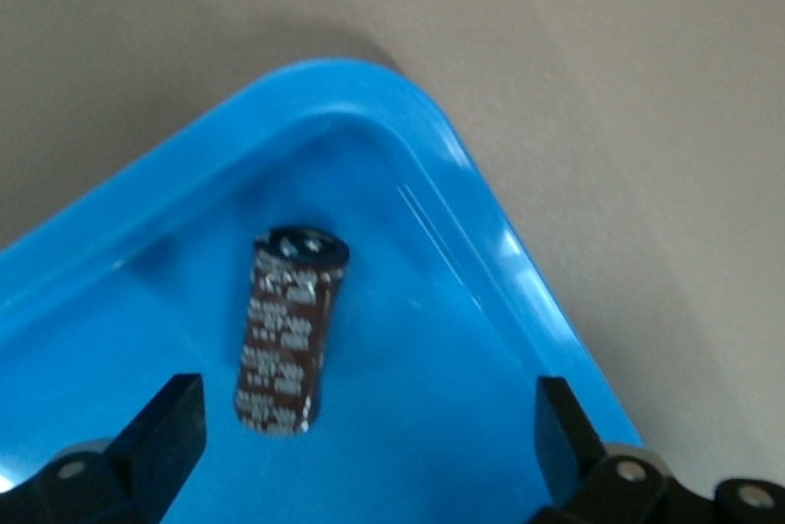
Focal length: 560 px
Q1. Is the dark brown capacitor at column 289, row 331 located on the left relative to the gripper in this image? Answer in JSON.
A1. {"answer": true}

